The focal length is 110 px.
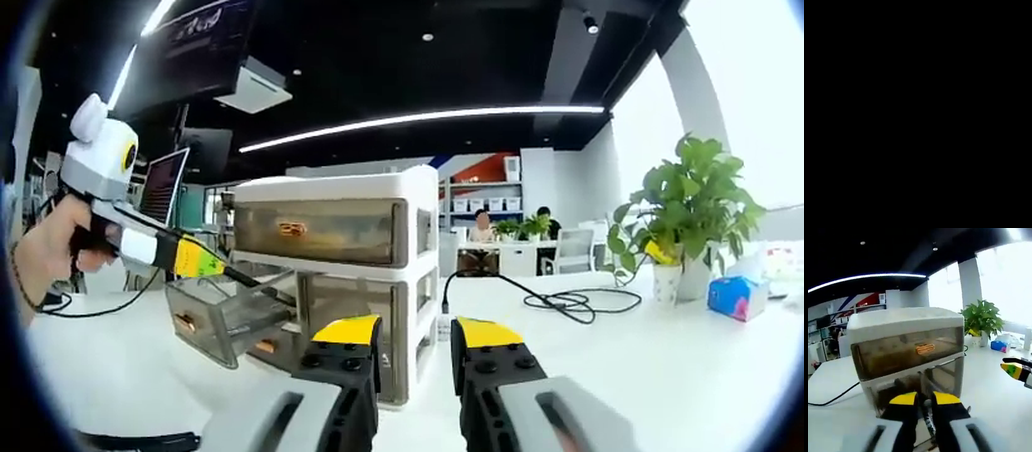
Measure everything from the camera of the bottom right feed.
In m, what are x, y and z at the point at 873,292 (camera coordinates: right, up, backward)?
(-2.197, 2.286, -4.518)

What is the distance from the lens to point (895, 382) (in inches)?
6.84

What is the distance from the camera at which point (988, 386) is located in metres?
0.30

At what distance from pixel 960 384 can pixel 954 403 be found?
205 mm

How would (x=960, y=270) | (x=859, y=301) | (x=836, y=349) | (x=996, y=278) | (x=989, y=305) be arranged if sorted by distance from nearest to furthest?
(x=989, y=305) < (x=996, y=278) < (x=960, y=270) < (x=836, y=349) < (x=859, y=301)

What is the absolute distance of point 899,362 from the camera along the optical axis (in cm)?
17.2

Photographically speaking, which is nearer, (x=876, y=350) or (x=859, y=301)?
(x=876, y=350)

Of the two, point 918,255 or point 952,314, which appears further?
point 918,255

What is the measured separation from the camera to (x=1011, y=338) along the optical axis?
72.4cm

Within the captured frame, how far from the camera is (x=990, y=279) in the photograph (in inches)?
69.06

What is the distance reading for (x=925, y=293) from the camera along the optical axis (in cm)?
427.6

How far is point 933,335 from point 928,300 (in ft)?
14.03

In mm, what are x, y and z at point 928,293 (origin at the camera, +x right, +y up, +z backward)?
(335, 1858, -4082)

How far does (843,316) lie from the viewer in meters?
3.95

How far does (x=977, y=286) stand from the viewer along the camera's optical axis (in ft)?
6.91

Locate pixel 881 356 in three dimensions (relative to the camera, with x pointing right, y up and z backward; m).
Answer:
(-0.058, -0.024, -0.158)

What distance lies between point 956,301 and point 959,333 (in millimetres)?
3052

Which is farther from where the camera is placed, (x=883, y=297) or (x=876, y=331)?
(x=883, y=297)

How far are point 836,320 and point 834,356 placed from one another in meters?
1.84

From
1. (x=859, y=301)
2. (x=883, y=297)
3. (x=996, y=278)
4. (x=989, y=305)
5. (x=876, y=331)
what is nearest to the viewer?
(x=876, y=331)

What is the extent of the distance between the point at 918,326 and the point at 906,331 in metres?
0.02

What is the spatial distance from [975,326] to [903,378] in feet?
2.28

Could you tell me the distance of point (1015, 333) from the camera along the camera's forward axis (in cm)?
118.2
